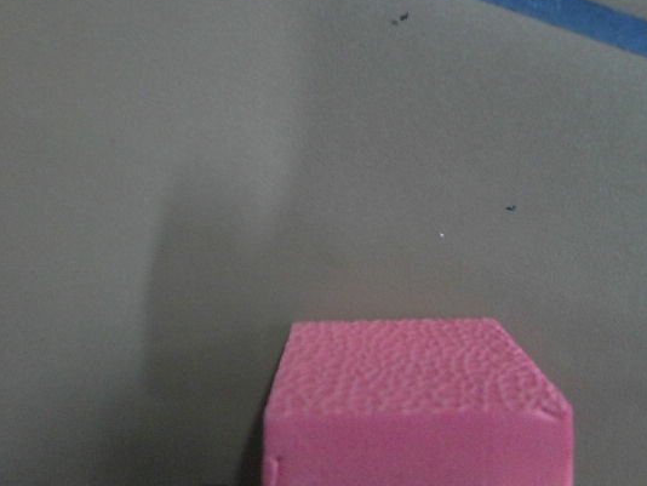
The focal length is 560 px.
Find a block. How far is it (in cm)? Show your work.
Position in the image: (429, 401)
Edge pixels: (268, 402), (566, 402)
Size in pixels = 566 − 268 = 298 px
Physical size ≈ 6.0 cm
Depth = focal length × physical size / size in pixels = 560 × 6.0 / 298 = 11.3 cm
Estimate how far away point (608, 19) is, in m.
0.16
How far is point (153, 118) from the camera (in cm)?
16.4
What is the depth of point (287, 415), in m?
0.11
